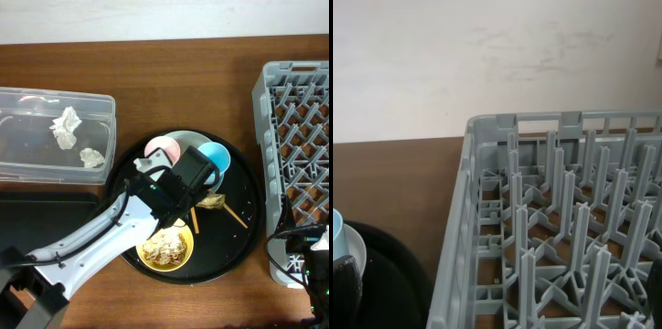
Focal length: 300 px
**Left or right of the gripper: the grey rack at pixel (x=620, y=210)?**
right

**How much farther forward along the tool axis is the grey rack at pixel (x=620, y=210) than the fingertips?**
8.0in

